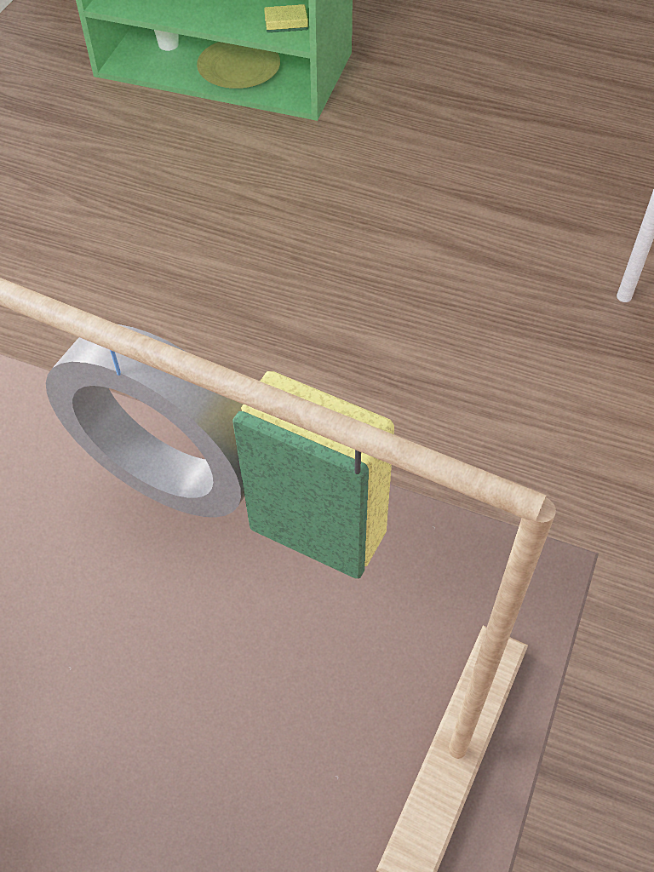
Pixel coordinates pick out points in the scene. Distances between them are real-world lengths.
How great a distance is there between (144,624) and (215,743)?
9.2 centimetres

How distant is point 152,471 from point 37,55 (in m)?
2.132

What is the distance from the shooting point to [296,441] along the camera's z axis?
383 millimetres

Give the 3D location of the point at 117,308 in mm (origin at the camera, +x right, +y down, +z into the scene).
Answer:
(-400, -243, 1851)

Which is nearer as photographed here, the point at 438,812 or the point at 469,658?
the point at 438,812

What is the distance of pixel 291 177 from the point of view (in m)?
2.059

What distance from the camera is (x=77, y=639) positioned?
2.031 feet

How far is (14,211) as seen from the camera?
200.5cm

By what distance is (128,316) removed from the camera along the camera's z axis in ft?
6.036

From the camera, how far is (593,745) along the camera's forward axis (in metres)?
1.376

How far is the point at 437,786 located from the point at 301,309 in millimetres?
1370

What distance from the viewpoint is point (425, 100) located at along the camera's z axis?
2.205 m

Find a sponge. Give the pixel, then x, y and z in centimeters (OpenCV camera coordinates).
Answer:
(312, 483), at (-0.6, 1.9, 39.8)

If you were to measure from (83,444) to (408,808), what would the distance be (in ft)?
0.895

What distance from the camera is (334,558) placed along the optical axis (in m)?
0.443

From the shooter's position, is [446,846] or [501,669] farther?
[501,669]

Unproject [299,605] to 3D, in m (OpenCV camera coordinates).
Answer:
(-0.018, 0.110, 0.631)

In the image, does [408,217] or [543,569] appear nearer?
[543,569]
